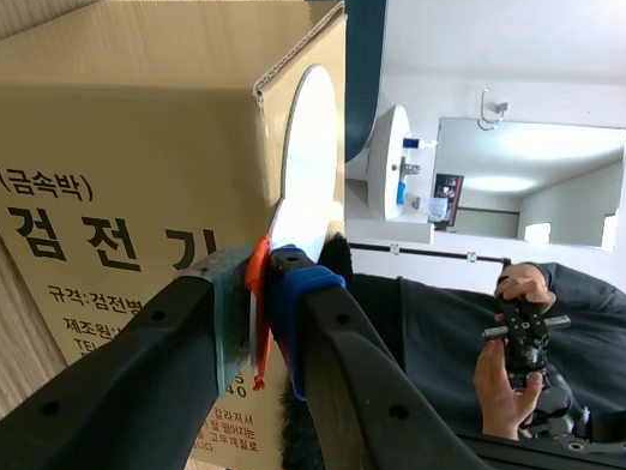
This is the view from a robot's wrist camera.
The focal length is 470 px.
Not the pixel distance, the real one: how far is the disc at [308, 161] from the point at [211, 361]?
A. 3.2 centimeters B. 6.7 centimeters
B. 6.7 centimeters
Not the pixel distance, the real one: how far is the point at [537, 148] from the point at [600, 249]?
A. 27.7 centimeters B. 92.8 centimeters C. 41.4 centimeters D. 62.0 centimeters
D. 62.0 centimeters
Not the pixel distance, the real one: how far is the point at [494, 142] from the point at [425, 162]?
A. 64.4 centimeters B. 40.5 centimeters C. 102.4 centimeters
B. 40.5 centimeters
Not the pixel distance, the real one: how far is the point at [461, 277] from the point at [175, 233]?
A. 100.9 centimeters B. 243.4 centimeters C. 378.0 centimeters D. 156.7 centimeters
B. 243.4 centimeters
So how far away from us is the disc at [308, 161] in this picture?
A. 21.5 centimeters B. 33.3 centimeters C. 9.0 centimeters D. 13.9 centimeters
D. 13.9 centimeters
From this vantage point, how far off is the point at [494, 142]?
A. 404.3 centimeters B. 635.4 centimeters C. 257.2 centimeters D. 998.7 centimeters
C. 257.2 centimeters
